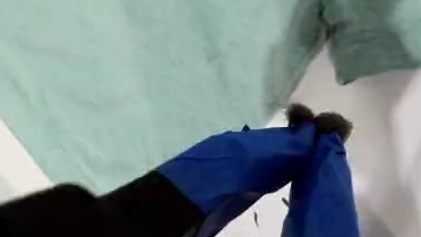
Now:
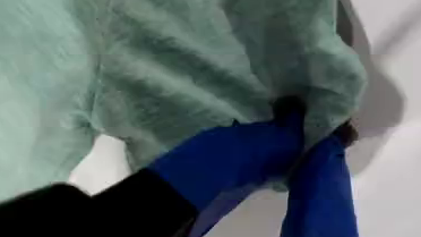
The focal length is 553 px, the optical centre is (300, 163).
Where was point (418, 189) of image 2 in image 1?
out of view
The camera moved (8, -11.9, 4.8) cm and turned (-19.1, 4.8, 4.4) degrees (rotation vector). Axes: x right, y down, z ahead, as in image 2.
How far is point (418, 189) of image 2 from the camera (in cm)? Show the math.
Match in image 1: out of view, so can't triangulate
Depth by eye ≈ 18.9 cm
